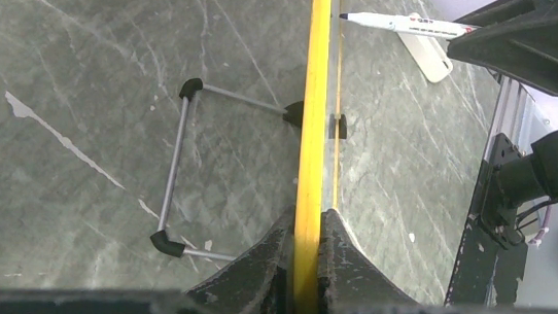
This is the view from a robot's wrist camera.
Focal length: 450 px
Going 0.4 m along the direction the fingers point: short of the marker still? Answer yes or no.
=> No.
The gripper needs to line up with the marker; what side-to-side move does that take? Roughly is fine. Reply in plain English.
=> The lateral offset of the marker from the gripper fingertips is 0.05 m right.
